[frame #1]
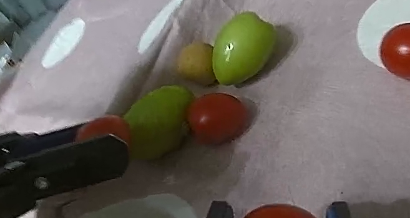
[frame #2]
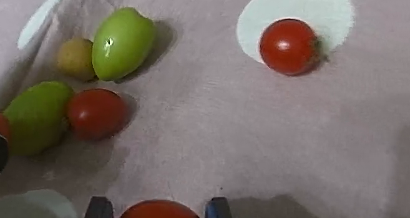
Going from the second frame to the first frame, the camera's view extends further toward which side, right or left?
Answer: left
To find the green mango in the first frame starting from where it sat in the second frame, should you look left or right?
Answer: right
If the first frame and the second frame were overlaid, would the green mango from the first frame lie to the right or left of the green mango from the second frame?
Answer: right
